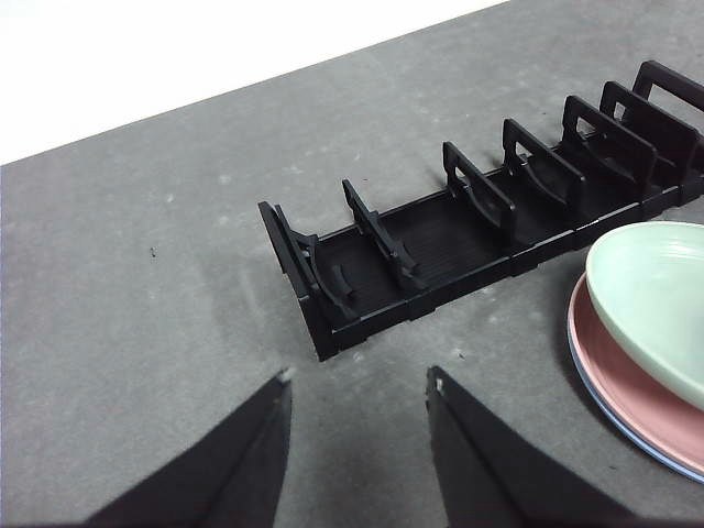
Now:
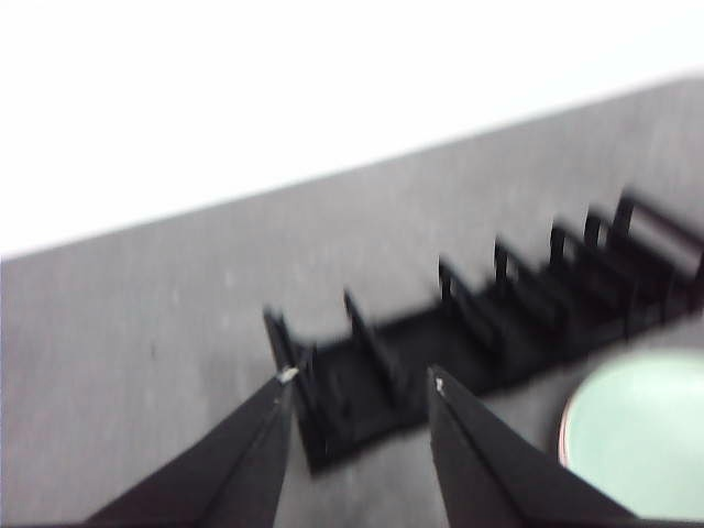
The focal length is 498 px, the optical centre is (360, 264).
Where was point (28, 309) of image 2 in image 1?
[19, 217]
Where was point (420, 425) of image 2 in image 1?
[427, 308]
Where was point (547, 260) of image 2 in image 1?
[559, 138]
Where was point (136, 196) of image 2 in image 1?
[118, 94]
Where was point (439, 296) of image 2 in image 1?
[444, 181]
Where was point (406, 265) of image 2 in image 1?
[408, 154]
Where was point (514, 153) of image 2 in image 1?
[523, 28]
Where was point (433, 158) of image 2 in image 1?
[435, 39]
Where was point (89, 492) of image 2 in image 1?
[101, 386]
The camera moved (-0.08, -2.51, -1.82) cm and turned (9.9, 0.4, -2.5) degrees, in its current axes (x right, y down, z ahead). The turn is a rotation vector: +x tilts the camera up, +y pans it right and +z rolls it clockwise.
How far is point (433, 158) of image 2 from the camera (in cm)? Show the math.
Match in image 1: (435, 39)
Lens distortion: small
With the camera's turn undone = (435, 39) rotated by (-9.9, -0.4, 2.5) degrees = (435, 139)
Disparity in y = 139 - 158 = -19 px
Pixels from centre = 139 - 264 = -125 px
Depth = (focal length * move down - pixels from centre * move ahead) / disparity = (498 * (-2.51) - (-125) * (-1.82)) / (-19) = (-1249.98 - 227.5) / (-19) = -1477.48 / (-19) = 77.8 cm
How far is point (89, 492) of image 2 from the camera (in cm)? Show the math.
Match in image 1: (101, 386)
Lens distortion: small
With the camera's turn undone = (101, 386) rotated by (-9.9, -0.4, 2.5) degrees = (74, 470)
Disparity in y = 470 - 492 = -22 px
Pixels from centre = 470 - 264 = 206 px
Depth = (focal length * move down - pixels from centre * move ahead) / disparity = (498 * (-2.51) - 206 * (-1.82)) / (-22) = (-1249.98 - (-374.92)) / (-22) = -875.06 / (-22) = 39.8 cm
